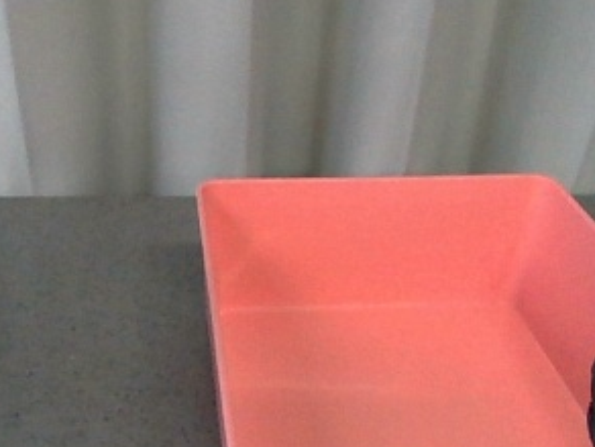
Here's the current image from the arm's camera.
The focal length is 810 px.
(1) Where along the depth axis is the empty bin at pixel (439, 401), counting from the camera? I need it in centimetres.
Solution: Approximately 52.3 centimetres
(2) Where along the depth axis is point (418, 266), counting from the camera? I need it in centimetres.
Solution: Approximately 60.2 centimetres
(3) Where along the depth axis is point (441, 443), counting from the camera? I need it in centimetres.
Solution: Approximately 49.0 centimetres
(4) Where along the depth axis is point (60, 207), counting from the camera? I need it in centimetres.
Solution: Approximately 68.5 centimetres
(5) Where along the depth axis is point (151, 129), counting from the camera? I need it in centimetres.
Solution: Approximately 71.5 centimetres
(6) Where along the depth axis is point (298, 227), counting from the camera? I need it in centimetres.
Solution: Approximately 57.0 centimetres
